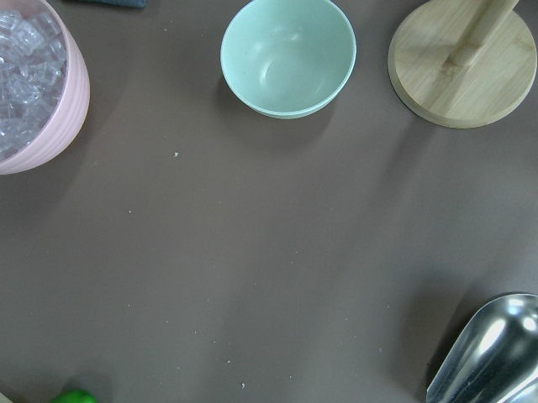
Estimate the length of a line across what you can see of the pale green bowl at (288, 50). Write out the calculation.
Real span ~ 13.2 cm
Edges: (221, 59), (355, 59)
Apparent span = 355 - 221 = 134 px
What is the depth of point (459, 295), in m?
0.38
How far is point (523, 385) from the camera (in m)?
0.35
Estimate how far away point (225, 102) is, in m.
0.45
